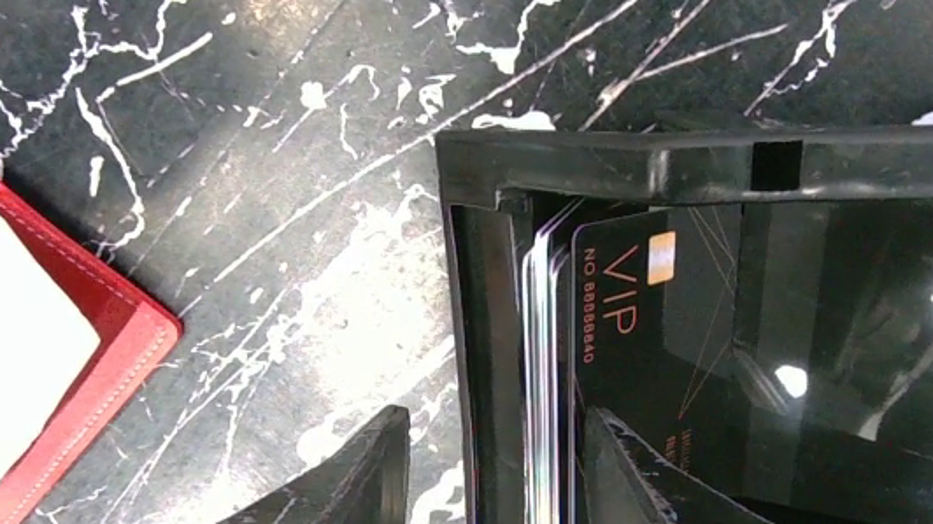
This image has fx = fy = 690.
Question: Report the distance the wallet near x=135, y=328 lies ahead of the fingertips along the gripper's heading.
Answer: 4.6 centimetres ahead.

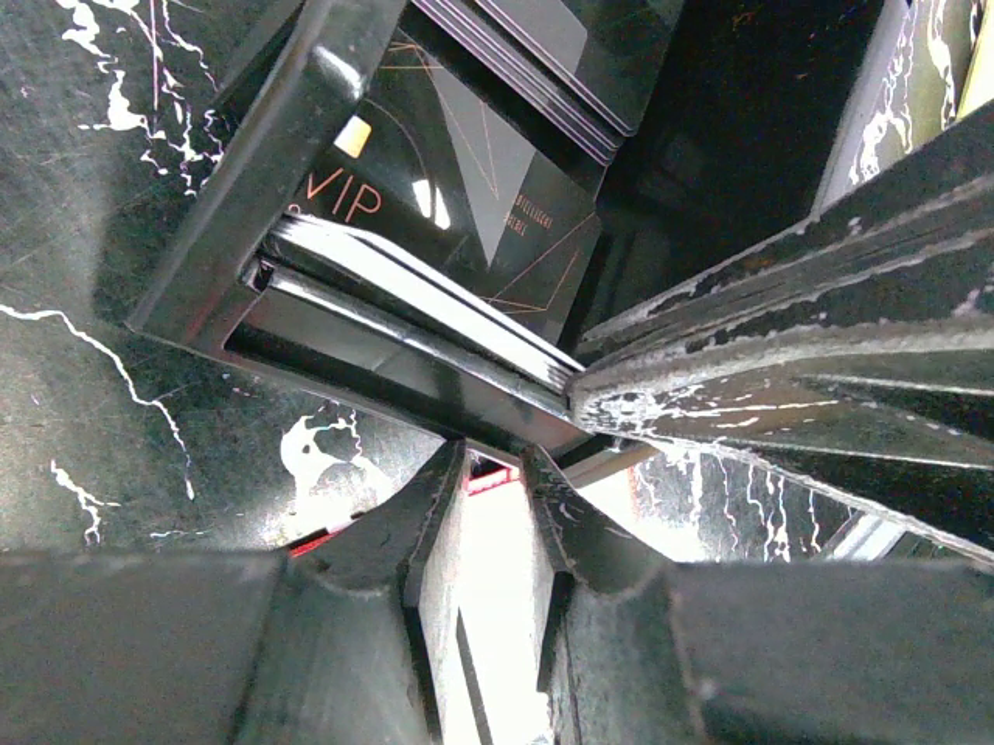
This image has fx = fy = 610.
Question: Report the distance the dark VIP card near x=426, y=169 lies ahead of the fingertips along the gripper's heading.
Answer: 5.2 centimetres ahead.

